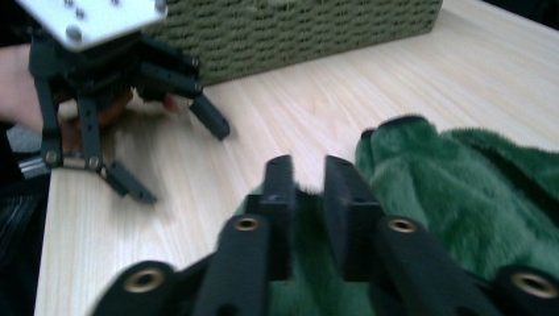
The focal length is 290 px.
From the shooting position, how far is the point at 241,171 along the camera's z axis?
0.238 meters

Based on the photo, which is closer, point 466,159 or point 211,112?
point 466,159

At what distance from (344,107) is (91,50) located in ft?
0.700

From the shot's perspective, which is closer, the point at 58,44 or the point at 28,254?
the point at 58,44

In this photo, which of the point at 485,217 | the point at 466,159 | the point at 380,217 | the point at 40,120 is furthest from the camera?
the point at 40,120

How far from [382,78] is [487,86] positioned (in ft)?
0.353

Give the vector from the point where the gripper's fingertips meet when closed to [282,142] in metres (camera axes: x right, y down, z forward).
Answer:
(-0.006, -0.020, 0.144)

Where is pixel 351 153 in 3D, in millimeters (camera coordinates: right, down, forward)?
(62, -4, 245)

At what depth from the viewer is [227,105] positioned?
29.5cm

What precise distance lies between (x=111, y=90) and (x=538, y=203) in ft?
0.957

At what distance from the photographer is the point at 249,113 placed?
0.935ft

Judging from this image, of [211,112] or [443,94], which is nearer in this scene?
[211,112]

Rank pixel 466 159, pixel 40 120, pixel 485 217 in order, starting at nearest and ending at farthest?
pixel 485 217
pixel 466 159
pixel 40 120

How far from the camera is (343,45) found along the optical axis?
34.5cm

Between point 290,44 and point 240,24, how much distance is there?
0.205ft

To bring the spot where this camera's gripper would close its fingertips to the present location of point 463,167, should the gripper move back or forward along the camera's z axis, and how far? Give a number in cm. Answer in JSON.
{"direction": "forward", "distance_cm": 5.8}

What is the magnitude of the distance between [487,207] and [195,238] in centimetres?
17.4

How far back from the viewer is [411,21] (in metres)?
0.358

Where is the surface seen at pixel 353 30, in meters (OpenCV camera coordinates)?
(0.088, -0.150, 0.336)

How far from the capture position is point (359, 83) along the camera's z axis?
1.022 ft

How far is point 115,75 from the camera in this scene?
20.3cm

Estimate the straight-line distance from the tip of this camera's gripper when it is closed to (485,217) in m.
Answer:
0.095

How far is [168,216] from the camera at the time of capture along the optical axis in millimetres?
213

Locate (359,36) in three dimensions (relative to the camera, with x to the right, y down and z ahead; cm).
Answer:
(9.7, -14.7, 34.5)

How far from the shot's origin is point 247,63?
1.034 feet

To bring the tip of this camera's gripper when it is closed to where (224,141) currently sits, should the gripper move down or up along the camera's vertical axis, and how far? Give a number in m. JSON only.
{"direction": "up", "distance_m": 0.021}

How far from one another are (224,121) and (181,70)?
5.7 centimetres
